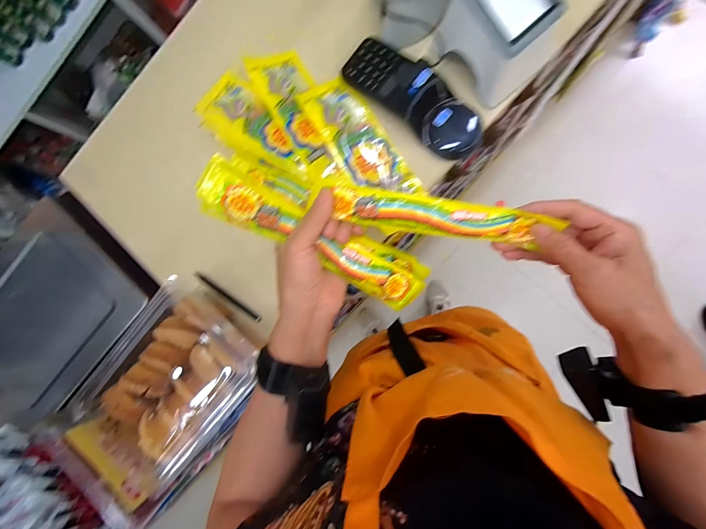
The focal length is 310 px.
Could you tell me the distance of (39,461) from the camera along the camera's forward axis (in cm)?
37.1

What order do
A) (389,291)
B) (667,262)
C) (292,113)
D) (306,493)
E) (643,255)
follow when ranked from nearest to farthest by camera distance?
(306,493) < (643,255) < (389,291) < (292,113) < (667,262)

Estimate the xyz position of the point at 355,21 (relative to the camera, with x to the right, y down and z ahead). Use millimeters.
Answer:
(4, -377, 474)

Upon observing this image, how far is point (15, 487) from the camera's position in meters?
0.34

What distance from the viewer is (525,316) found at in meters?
1.32

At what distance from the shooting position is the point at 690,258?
130.7cm

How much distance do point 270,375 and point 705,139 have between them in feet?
6.13

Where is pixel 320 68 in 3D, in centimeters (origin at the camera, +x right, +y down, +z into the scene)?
(-5.0, -30.3, 47.2)

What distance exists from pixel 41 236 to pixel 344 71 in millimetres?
628

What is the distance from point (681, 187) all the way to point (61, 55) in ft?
7.97

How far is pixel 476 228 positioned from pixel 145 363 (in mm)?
463

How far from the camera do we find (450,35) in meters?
0.38

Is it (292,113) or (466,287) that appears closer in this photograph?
(292,113)

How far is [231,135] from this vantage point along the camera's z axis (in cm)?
44.8

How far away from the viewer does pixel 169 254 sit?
21.11 inches

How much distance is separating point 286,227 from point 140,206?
0.38 m

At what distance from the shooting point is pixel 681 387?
239mm

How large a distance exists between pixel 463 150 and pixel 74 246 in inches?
32.59

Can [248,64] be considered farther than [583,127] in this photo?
No

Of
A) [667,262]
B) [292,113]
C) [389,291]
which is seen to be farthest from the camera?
[667,262]

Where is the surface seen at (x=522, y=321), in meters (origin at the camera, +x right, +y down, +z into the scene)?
(0.736, 0.249, 1.330)

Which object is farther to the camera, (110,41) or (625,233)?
(110,41)

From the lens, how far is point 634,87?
126.6 centimetres
